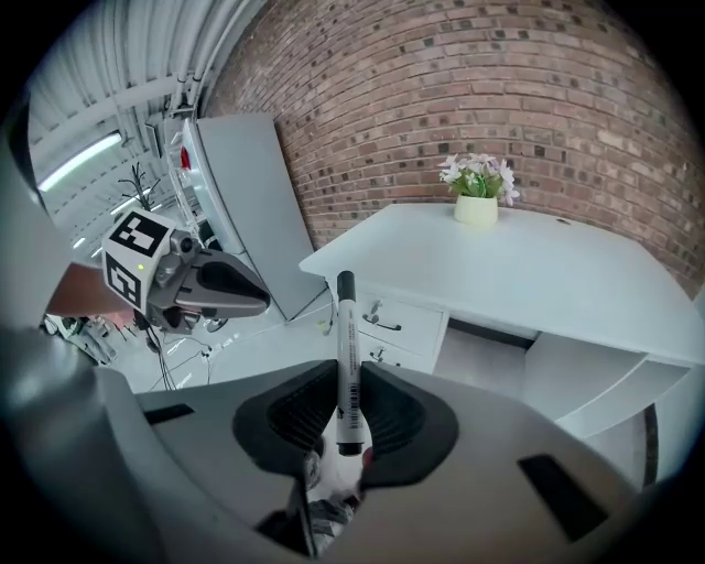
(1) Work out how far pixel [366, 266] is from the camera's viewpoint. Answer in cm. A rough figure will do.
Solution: 35 centimeters
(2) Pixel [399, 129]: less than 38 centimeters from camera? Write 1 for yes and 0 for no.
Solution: 0
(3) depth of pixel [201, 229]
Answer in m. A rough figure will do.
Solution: 1.48 meters
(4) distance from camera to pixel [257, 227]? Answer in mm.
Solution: 959 millimeters
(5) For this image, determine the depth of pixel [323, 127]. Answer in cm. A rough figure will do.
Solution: 75 centimeters
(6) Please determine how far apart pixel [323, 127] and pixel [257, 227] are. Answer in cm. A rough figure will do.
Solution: 73 centimeters
